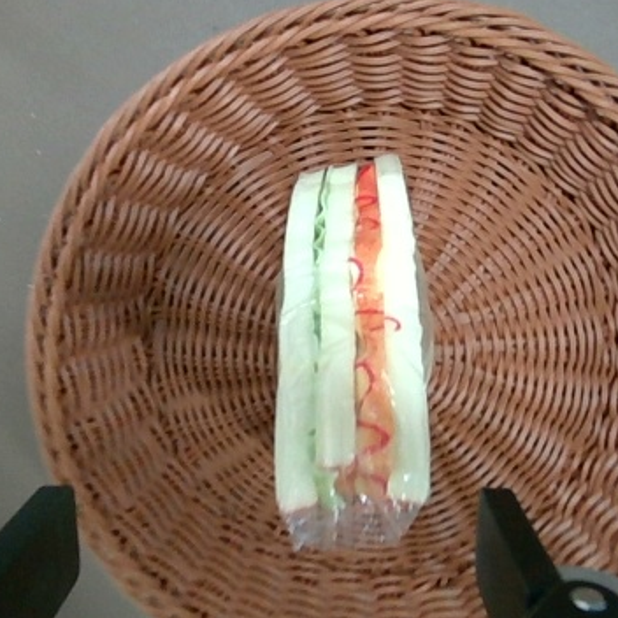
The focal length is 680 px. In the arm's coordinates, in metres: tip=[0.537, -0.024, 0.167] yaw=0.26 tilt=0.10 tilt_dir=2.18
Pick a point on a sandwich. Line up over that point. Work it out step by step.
Sandwich: at (353, 355)
Where the gripper would land: (299, 436)
Gap right in the image ≈ 0.016 m
Gap up in the image ≈ 0.023 m
Image right, in the arm's axes = (cos(yaw), sin(yaw)) = (cos(0.26), sin(0.26)) = (0.966, 0.257)
Image up, in the arm's axes = (-sin(yaw), cos(yaw)) = (-0.257, 0.966)
Move = gap right × image right + gap up × image up = 0.016 × (0.966, 0.257) + 0.023 × (-0.257, 0.966) = (0.010, 0.026) m
New position = tip + move = (0.537, -0.024) + (0.010, 0.026) = (0.547, 0.002) m
Distance to move = √(0.010² + 0.026²) = 0.028 m
Already lined up (within 0.02 m)? 0.028 ≥ 0.02, so no
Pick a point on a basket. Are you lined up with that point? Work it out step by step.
Basket: at (566, 288)
Where the gripper would land: (299, 436)
Gap right in the image ≈ 0.113 m
Gap up in the image ≈ 0.037 m
Image right, in the arm's axes = (cos(yaw), sin(yaw)) = (cos(0.26), sin(0.26)) = (0.966, 0.257)
Image up, in the arm's axes = (-sin(yaw), cos(yaw)) = (-0.257, 0.966)
Move = gap right × image right + gap up × image up = 0.113 × (0.966, 0.257) + 0.037 × (-0.257, 0.966) = (0.100, 0.065) m
New position = tip + move = (0.537, -0.024) + (0.100, 0.065) = (0.637, 0.041) m
Distance to move = √(0.100² + 0.065²) = 0.119 m
Lined up (within 0.02 m)? 0.119 ≥ 0.02, so no
